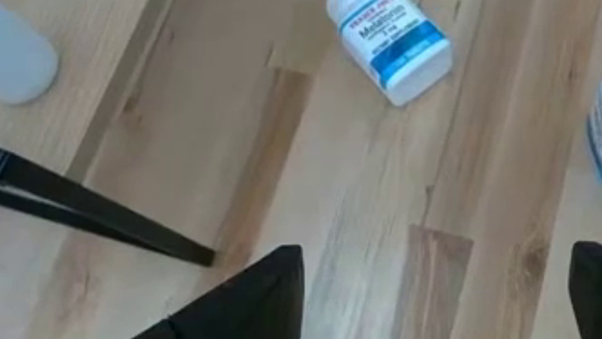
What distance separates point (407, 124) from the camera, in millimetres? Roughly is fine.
380 mm.
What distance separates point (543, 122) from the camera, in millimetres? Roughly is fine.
355 mm.
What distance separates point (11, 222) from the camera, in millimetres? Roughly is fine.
438 mm.
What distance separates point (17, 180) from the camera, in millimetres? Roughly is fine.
229 mm.
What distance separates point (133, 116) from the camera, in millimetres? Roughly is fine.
439 mm.
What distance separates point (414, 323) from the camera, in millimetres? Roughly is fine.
339 mm.
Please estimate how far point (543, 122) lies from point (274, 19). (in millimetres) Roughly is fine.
205 mm.
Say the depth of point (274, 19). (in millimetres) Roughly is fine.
435 mm.
